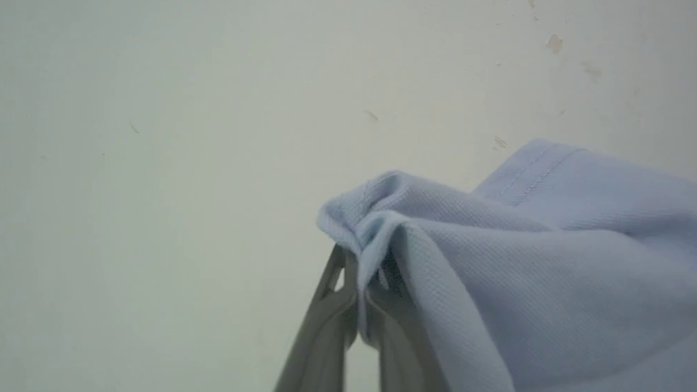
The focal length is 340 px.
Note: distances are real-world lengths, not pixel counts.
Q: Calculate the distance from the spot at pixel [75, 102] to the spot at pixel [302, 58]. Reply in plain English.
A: The spot at pixel [75, 102] and the spot at pixel [302, 58] sit about 21.0 cm from each other.
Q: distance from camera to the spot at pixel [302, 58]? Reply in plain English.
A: Looking through the camera, the spot at pixel [302, 58] is about 33.4 cm away.
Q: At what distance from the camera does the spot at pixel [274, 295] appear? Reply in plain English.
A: The spot at pixel [274, 295] lies at roughly 33.7 cm from the camera.
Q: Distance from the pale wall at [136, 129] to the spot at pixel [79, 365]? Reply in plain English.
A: Taking depth into account, the spot at pixel [79, 365] and the pale wall at [136, 129] are 23.5 cm apart.
